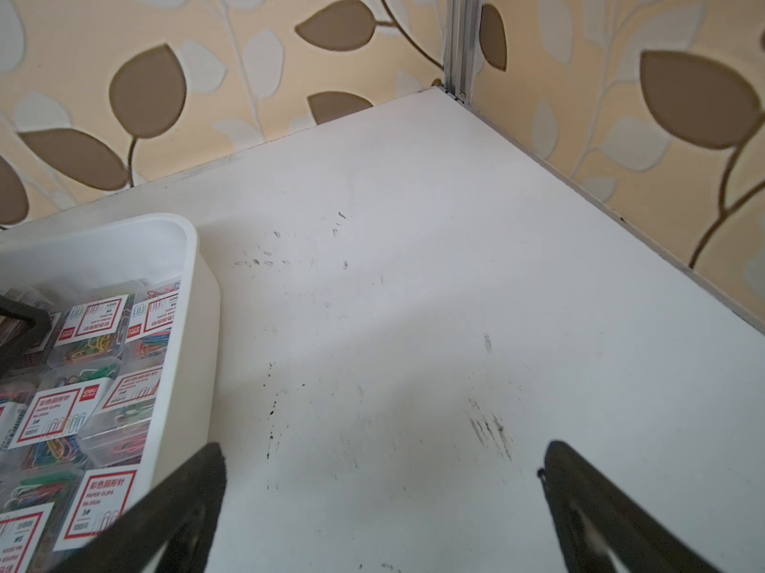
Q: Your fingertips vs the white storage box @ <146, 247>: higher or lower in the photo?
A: lower
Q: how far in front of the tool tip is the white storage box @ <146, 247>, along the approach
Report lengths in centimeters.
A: roughly 20 centimeters
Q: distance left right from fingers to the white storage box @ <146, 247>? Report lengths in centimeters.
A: 21 centimeters left
